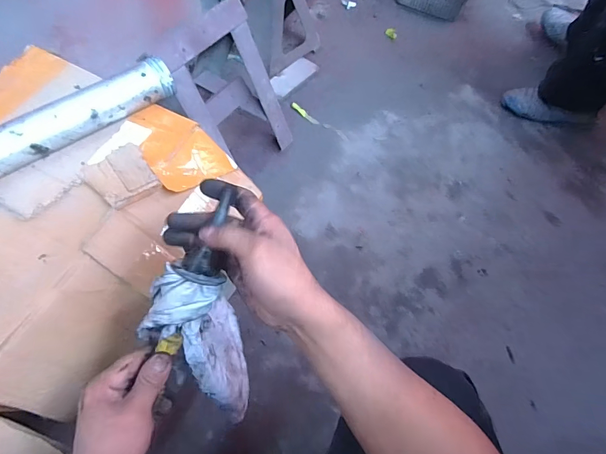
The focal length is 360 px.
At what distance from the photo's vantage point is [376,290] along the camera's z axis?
0.81m

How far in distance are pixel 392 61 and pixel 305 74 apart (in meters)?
0.29

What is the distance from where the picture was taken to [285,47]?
1.13 metres

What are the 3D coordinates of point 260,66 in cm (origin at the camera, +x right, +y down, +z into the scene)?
(-9.6, -36.1, 82.0)

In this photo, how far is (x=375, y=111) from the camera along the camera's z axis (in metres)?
1.06

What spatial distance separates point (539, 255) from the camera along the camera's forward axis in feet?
2.89

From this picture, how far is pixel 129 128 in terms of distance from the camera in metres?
0.53

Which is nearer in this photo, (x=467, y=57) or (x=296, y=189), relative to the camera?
(x=296, y=189)

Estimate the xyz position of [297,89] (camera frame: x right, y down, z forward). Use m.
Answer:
(-0.017, -0.404, 1.074)

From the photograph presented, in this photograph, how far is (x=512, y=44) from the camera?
126.6 centimetres

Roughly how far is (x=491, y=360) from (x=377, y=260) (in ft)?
1.01

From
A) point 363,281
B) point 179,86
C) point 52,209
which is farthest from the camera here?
point 363,281

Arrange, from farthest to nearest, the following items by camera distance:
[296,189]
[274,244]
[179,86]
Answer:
1. [296,189]
2. [179,86]
3. [274,244]

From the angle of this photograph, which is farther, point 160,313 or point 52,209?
point 52,209

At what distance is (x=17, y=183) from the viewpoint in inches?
18.46

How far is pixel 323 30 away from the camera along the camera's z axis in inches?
48.64

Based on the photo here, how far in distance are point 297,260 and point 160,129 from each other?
1.146 ft

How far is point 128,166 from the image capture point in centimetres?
48.1

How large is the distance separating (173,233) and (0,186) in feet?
0.97

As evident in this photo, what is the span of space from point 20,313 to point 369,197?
733 mm

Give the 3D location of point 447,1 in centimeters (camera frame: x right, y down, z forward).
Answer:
(49.7, -77.6, 125.7)

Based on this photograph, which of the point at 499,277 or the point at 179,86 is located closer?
the point at 179,86

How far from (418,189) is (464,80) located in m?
0.53
